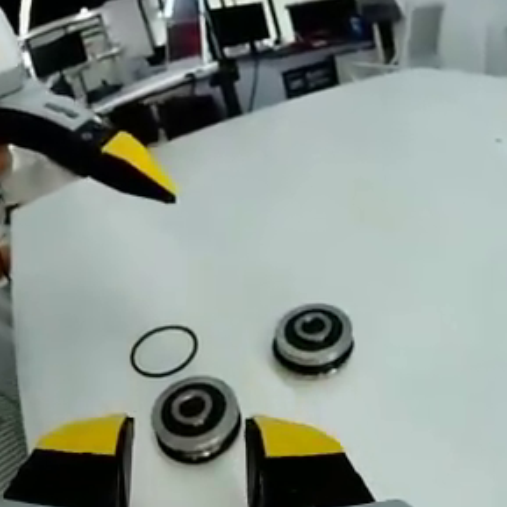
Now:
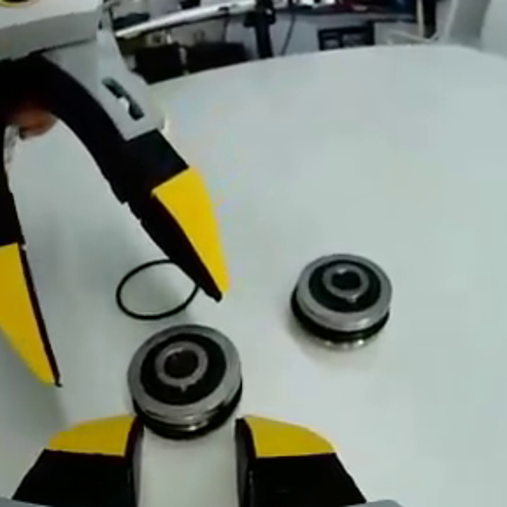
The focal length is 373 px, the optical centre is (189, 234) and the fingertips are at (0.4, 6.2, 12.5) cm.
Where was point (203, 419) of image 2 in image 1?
[213, 446]
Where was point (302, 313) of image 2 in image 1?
[281, 356]
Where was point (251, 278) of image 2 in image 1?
[239, 331]
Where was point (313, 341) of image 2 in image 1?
[293, 376]
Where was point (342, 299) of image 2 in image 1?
[312, 340]
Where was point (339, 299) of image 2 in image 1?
[309, 341]
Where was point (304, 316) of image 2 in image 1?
[283, 358]
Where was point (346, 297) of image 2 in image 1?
[315, 339]
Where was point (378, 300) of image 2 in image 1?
[340, 337]
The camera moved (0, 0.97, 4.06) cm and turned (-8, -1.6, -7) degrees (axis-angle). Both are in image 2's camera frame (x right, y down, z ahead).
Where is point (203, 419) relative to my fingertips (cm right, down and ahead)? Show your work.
Match in image 1: (213, 446)
Lens distortion: too large to triangulate
Depth by eye ≈ 11.5 cm
Right of the camera ≈ 0.5 cm
Down from the camera ≈ 6.2 cm
From the fingertips = (right, down, depth) - fingertips = (0.5, 6.2, 11.5) - (0.4, 6.2, 12.5) = (0.1, 0.0, -1.0) cm
Would the fingertips close on that exact spot? yes
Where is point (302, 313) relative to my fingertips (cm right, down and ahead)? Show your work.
Match in image 1: (281, 356)
Lens distortion: small
Without the rotation = (281, 356) rotated by (8, 1.6, 7) degrees = (277, 312)
Shift in x = 277 - 302 = -25 px
Pixels from centre = 277 - 189 = 88 px
Depth = (focal length × move right - pixels from centre × move ahead) / shift = (373 × 0 - 88 × 4.06) / (-25) = (0 - 357.28) / (-25) = -357.28 / (-25) = 14.3 cm
Right of the camera ≈ 4.5 cm
Down from the camera ≈ 3.2 cm
From the fingertips = (right, down, depth) - fingertips = (4.5, 3.2, 14.3) - (0.4, 6.2, 12.5) = (4.1, -3.0, 1.8) cm
Would the fingertips close on that exact spot? no
